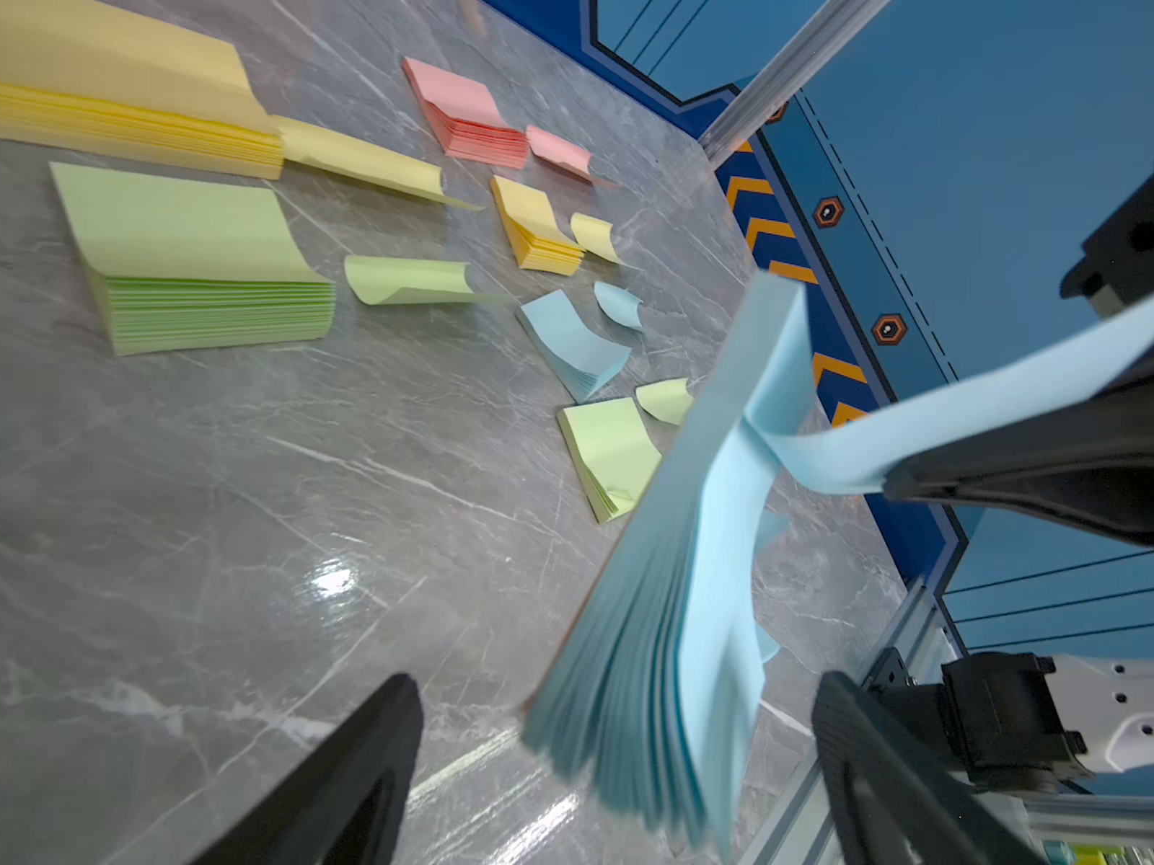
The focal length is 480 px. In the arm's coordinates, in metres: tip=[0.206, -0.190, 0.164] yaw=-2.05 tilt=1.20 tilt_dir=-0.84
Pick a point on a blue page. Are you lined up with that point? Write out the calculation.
Blue page: at (987, 405)
Where the gripper would land if lowered straight down: (355, 736)
Gap right in the image ≈ 0.027 m
Gap up in the image ≈ 0.042 m
Image right, in the arm's axes = (cos(yaw), sin(yaw)) = (cos(-2.05), sin(-2.05)) = (-0.461, -0.887)
Image up, in the arm's axes = (-sin(yaw), cos(yaw)) = (0.887, -0.461)
Move = gap right × image right + gap up × image up = 0.027 × (-0.461, -0.887) + 0.042 × (0.887, -0.461) = (0.025, -0.043) m
Goal = tip + move = (0.206, -0.190) + (0.025, -0.043) = (0.231, -0.233) m
Length of the move = √(0.025² + (-0.043)²) = 0.050 m
Lined up (within 0.02 m)? 0.050 ≥ 0.02, so no
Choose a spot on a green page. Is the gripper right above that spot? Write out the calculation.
Green page: at (408, 280)
Where the gripper would land if lowered straight down: (355, 736)
Gap right in the image ≈ -0.037 m (measured parallel to the ground, though from here the point appears right of the landing spot)
Gap up in the image ≈ 0.210 m
Image right, in the arm's axes = (cos(yaw), sin(yaw)) = (cos(-2.05), sin(-2.05)) = (-0.461, -0.887)
Image up, in the arm's axes = (-sin(yaw), cos(yaw)) = (0.887, -0.461)
Move = gap right × image right + gap up × image up = -0.037 × (-0.461, -0.887) + 0.210 × (0.887, -0.461) = (0.203, -0.064) m
Goal = tip + move = (0.206, -0.190) + (0.203, -0.064) = (0.409, -0.254) m
Length of the move = √(0.203² + (-0.064)²) = 0.213 m
Lined up (within 0.02 m)? 0.213 ≥ 0.02, so no
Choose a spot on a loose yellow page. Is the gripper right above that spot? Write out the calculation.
Loose yellow page: at (371, 161)
Where the gripper would land if lowered straight down: (355, 736)
Gap right in the image ≈ -0.077 m (measured parallel to the ground, though from here the point appears right of the landing spot)
Gap up in the image ≈ 0.280 m
Image right, in the arm's axes = (cos(yaw), sin(yaw)) = (cos(-2.05), sin(-2.05)) = (-0.461, -0.887)
Image up, in the arm's axes = (-sin(yaw), cos(yaw)) = (0.887, -0.461)
Move = gap right × image right + gap up × image up = -0.077 × (-0.461, -0.887) + 0.280 × (0.887, -0.461) = (0.284, -0.061) m
Goal = tip + move = (0.206, -0.190) + (0.284, -0.061) = (0.490, -0.251) m
Length of the move = √(0.284² + (-0.061)²) = 0.290 m
Lined up (within 0.02 m)? 0.290 ≥ 0.02, so no
